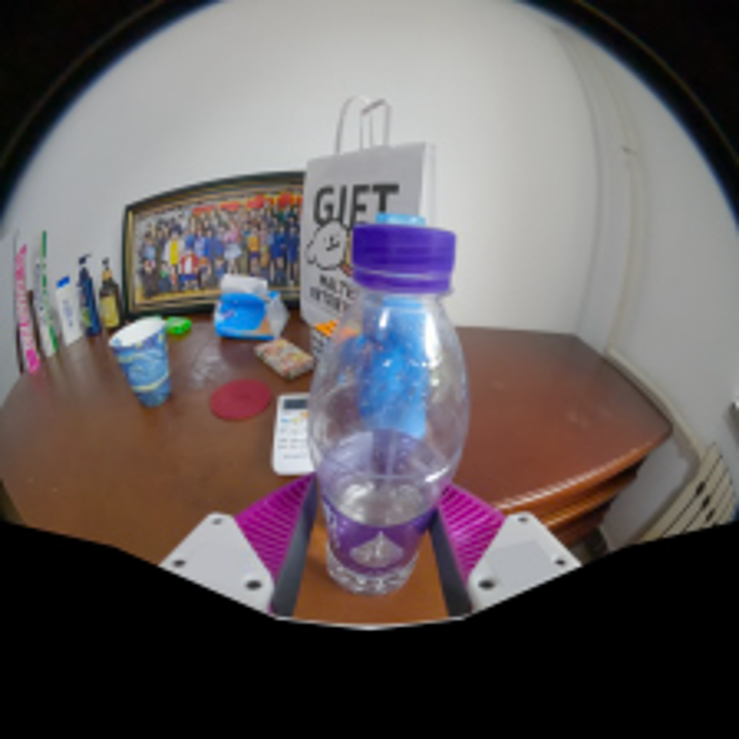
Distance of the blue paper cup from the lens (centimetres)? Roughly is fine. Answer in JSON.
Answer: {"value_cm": 27}
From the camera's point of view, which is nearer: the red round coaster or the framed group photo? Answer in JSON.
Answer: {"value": "red round coaster"}
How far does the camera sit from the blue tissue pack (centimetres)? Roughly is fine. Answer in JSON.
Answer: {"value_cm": 52}
